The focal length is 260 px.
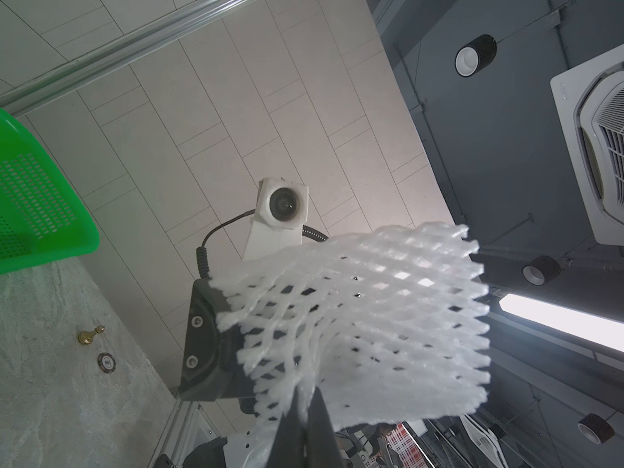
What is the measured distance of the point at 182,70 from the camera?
62.3 centimetres

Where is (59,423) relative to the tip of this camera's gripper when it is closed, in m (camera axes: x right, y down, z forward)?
(-0.345, 0.189, 0.245)

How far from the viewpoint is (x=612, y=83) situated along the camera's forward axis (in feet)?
3.60

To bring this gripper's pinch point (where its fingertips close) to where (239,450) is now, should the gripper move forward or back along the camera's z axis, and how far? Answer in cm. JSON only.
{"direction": "forward", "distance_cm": 30.2}

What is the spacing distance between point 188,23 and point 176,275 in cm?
54.5

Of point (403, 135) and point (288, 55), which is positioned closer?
point (288, 55)

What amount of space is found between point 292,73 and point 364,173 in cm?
30.2

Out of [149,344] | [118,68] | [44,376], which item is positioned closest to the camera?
[44,376]

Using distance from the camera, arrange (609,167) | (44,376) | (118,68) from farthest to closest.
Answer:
1. (609,167)
2. (118,68)
3. (44,376)

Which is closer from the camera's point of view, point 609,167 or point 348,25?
point 348,25

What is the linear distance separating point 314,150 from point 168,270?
0.47 meters

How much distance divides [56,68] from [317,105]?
1.849ft

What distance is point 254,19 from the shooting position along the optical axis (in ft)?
2.12

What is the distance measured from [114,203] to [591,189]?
6.361 feet

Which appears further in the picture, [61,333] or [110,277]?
[110,277]

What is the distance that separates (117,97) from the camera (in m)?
0.60

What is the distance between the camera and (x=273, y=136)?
0.68 m

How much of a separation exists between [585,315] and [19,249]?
108.3 cm

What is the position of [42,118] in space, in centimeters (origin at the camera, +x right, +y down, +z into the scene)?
(-59.5, -23.9, 57.1)

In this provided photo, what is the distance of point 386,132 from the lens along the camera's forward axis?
73.4 centimetres

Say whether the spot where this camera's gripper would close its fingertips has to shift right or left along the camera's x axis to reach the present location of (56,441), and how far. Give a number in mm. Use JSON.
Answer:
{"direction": "left", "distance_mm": 334}

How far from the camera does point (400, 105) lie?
0.73 m

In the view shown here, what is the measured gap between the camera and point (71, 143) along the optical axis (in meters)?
0.59

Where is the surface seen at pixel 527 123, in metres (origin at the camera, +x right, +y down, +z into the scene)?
(1.468, -0.700, 1.854)

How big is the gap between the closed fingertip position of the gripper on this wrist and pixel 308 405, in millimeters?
16

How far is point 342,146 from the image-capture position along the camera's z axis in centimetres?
71.4

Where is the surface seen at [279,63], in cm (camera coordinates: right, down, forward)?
(-8.2, -39.5, 66.5)
